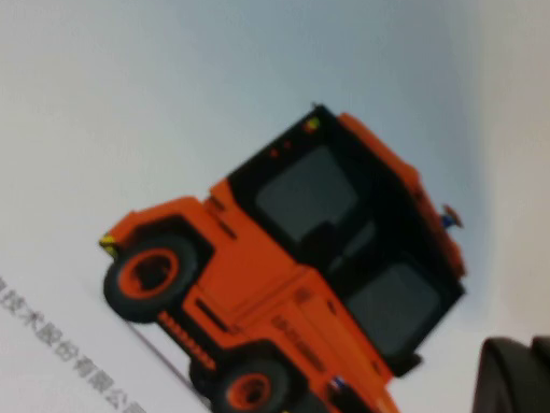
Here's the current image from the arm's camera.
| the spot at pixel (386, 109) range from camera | 128 mm |
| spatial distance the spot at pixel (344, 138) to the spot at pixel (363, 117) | 5 mm |
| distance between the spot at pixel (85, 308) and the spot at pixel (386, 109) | 75 mm |
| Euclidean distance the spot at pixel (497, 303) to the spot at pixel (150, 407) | 79 mm |
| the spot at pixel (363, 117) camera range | 129 mm |
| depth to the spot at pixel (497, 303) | 139 mm |
